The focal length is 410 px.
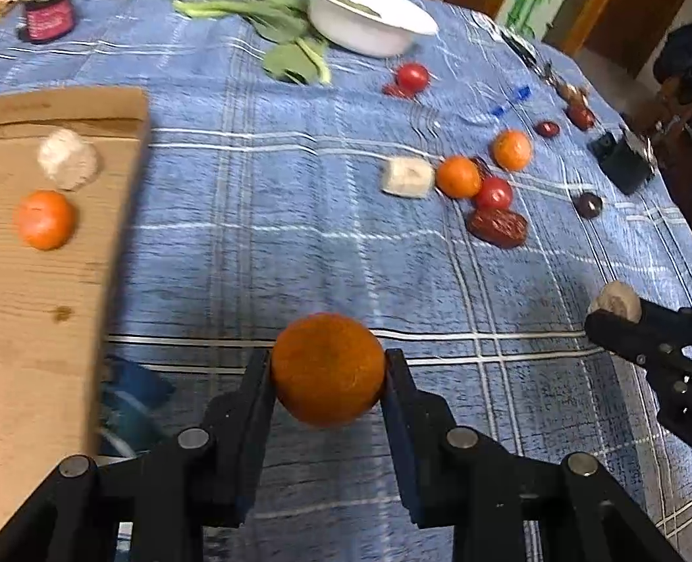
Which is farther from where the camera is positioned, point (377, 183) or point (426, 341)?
point (377, 183)

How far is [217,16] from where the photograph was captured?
350mm

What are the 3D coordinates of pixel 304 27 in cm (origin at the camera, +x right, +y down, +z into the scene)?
(-3.9, -24.9, 34.1)

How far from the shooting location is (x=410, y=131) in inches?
12.58

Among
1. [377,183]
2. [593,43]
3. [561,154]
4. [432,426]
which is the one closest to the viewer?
[432,426]

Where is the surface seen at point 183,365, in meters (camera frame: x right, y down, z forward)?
(-0.077, 0.041, 0.179)

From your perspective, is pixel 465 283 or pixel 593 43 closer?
pixel 465 283

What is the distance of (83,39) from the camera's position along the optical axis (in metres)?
0.288

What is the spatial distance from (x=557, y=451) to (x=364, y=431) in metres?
0.123

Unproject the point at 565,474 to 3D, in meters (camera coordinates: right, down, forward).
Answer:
(0.043, 0.039, 0.065)

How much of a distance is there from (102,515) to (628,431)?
11.91 inches

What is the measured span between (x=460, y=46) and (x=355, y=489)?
20.21 inches

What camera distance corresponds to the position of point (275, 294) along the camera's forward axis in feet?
0.694

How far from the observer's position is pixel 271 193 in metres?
0.245

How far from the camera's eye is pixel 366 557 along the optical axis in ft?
0.505

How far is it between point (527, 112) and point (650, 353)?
357mm

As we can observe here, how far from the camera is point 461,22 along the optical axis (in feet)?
1.642

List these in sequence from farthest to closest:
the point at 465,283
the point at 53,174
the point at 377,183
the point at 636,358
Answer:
the point at 377,183 → the point at 465,283 → the point at 53,174 → the point at 636,358

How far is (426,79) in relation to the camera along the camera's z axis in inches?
13.53

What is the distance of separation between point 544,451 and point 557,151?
0.318 metres

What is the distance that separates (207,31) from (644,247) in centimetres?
49.4

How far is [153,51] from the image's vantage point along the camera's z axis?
0.982ft

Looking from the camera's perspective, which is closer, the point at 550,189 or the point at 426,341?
the point at 426,341
